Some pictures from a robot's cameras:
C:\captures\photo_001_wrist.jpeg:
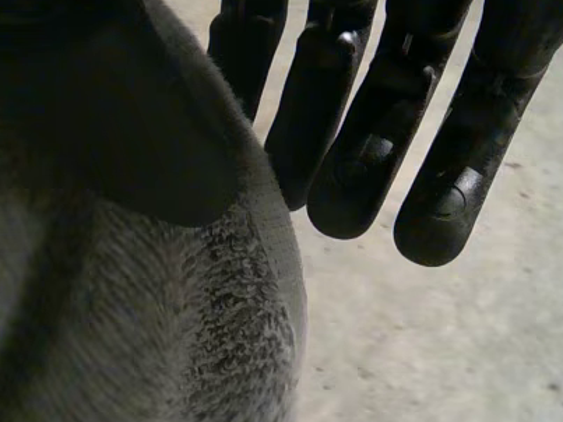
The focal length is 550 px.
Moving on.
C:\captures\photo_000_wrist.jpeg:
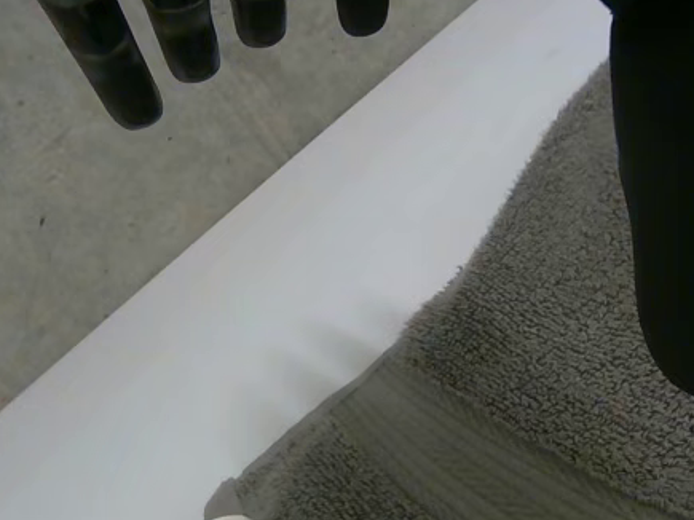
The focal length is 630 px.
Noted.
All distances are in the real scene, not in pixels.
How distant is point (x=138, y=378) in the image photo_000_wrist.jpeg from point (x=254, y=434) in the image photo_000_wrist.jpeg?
Approximately 170 mm.
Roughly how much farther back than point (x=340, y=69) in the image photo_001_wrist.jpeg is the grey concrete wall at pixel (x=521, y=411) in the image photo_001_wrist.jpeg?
Approximately 441 mm.
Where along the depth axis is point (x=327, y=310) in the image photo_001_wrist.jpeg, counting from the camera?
Approximately 594 mm.
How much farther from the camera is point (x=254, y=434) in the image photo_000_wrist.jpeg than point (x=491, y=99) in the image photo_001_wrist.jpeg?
169 mm.
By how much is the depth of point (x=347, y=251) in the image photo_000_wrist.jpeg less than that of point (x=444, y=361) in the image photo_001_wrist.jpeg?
211 mm.
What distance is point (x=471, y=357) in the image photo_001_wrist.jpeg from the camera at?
Approximately 606 mm.
